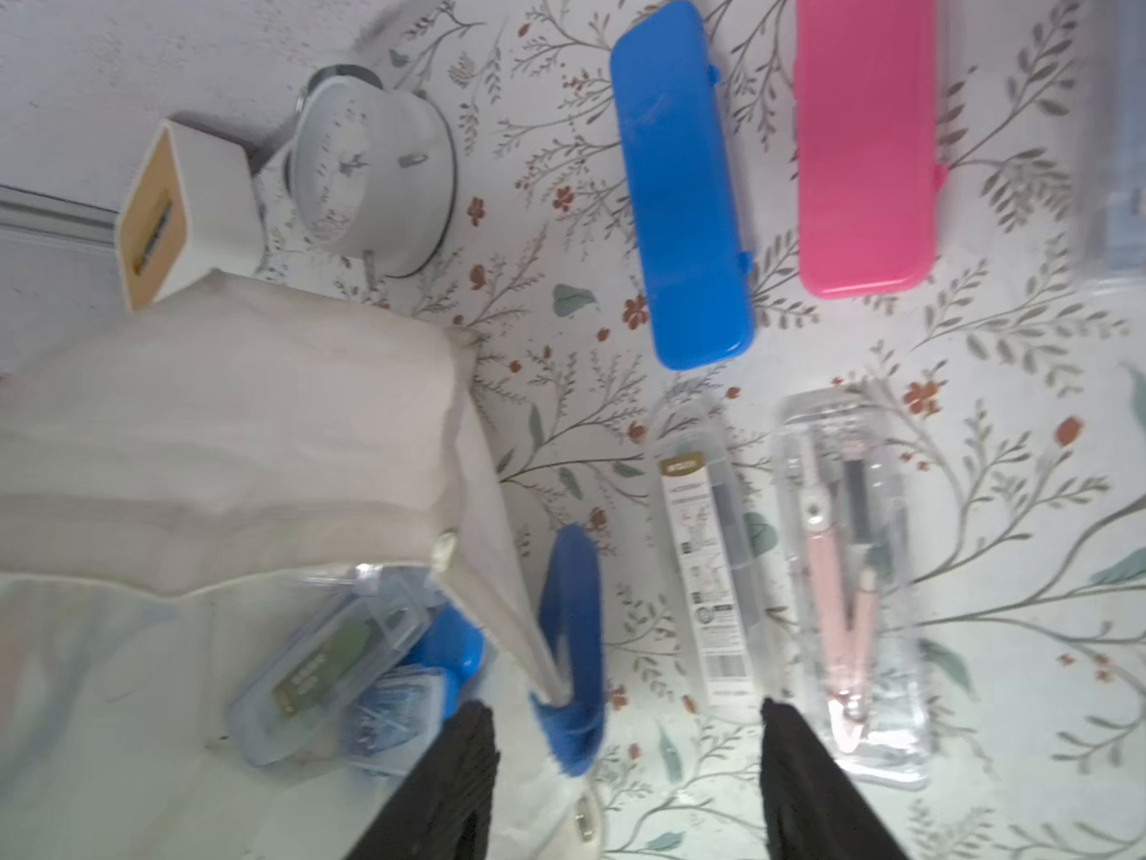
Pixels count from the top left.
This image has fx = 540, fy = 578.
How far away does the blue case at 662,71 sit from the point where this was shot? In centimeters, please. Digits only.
26.6
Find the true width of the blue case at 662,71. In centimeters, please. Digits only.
5.1
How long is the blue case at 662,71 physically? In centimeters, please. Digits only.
16.5
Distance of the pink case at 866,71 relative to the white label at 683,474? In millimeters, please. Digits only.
173
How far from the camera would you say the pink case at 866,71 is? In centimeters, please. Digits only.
21.6
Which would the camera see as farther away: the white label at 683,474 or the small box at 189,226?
small box
